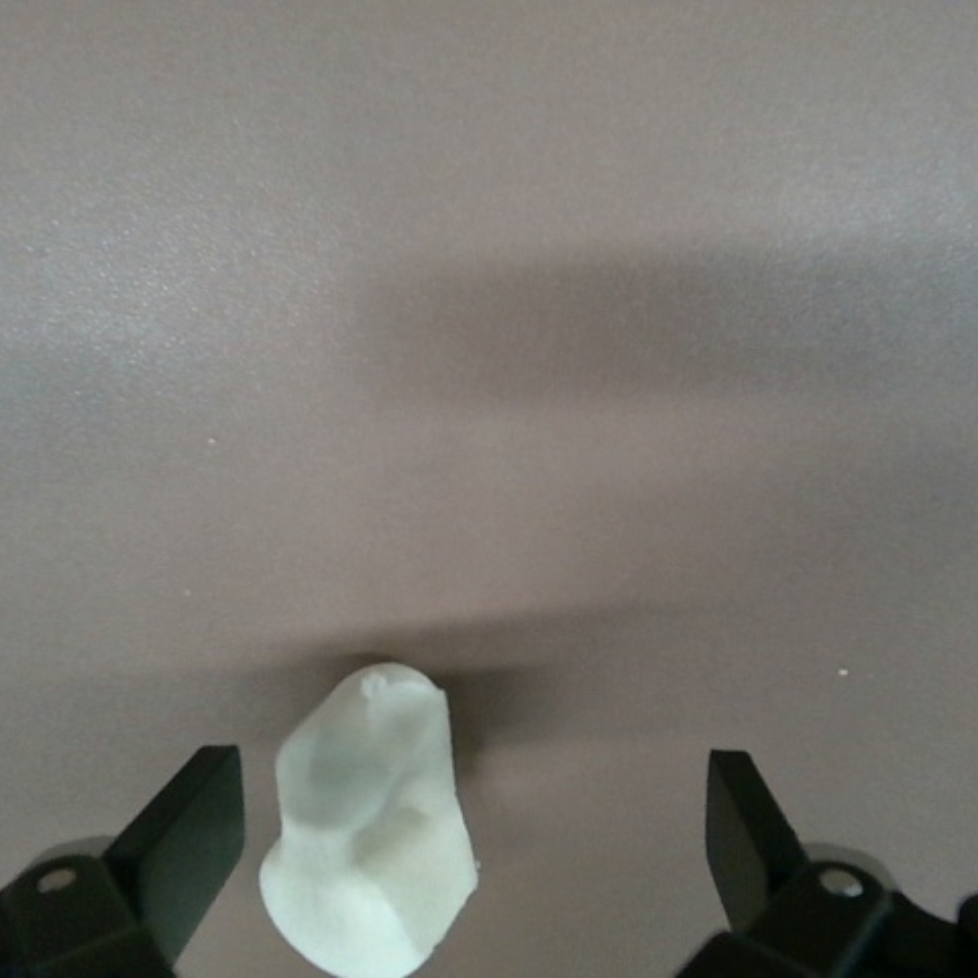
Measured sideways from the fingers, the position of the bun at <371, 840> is 0.021m left.
